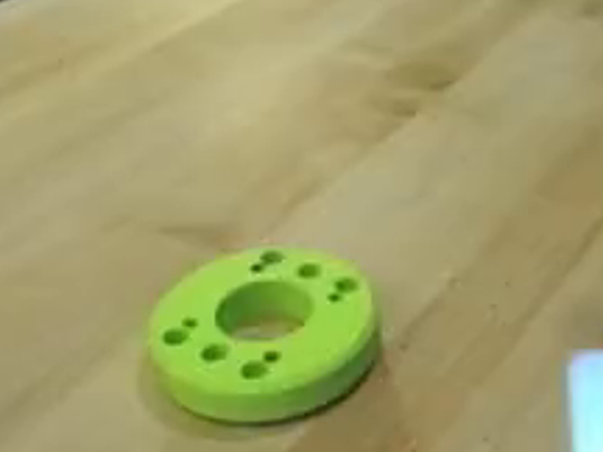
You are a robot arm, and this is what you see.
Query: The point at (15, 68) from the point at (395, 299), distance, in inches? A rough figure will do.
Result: 13
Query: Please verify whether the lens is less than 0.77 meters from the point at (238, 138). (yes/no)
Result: yes
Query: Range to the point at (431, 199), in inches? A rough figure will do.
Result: 20
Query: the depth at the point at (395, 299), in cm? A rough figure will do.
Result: 44
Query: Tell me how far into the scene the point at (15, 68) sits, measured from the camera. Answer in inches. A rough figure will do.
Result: 26
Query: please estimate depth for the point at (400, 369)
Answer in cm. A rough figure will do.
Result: 41
